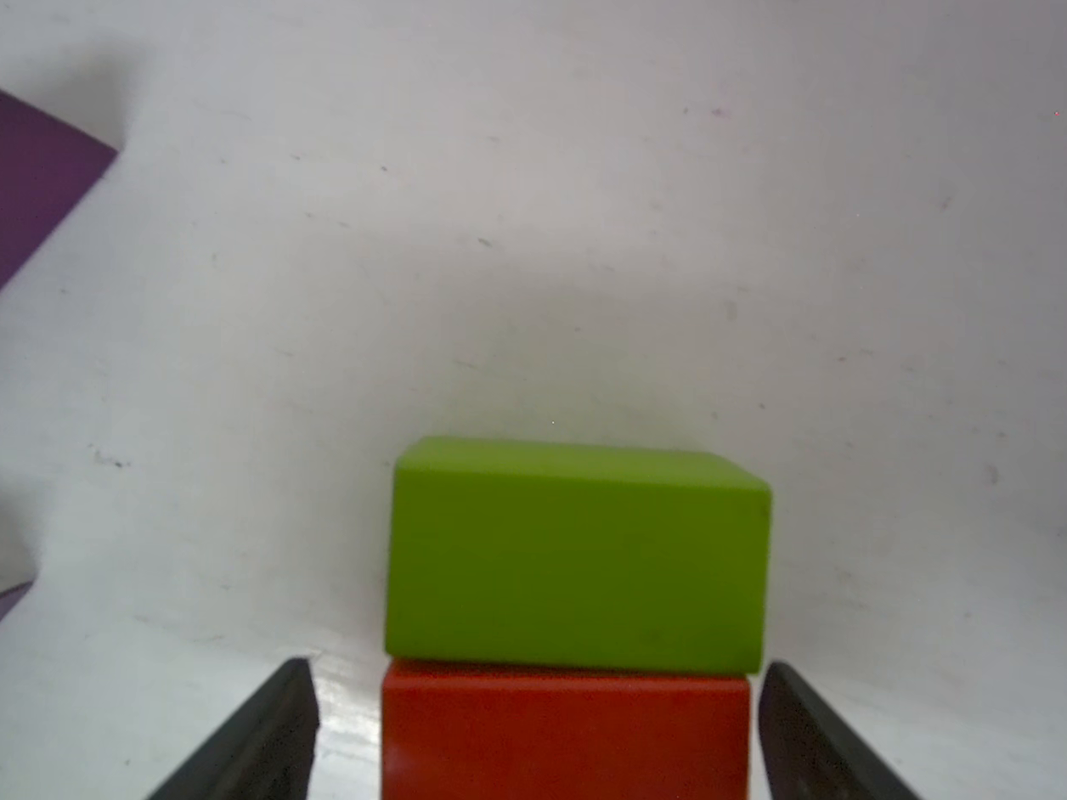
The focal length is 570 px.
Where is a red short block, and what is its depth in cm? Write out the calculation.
Location: (539, 768)
Endpoints: (382, 762), (748, 766)
Size in the image = √((748 − 382)² + (766 − 762)²) = 366 px
Real size ≈ 5.4 cm
Depth = focal length × real size / size in the image = 570 × 5.4 / 366 = 8.4 cm
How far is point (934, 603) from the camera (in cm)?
12.3
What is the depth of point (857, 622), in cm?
12.2
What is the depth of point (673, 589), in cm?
9.0
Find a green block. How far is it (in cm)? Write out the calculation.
Location: (567, 555)
Endpoints: (391, 545), (766, 567)
Size in the image = √((766 − 391)² + (567 − 545)²) = 376 px
Real size ≈ 5.9 cm
Depth = focal length × real size / size in the image = 570 × 5.9 / 376 = 8.9 cm
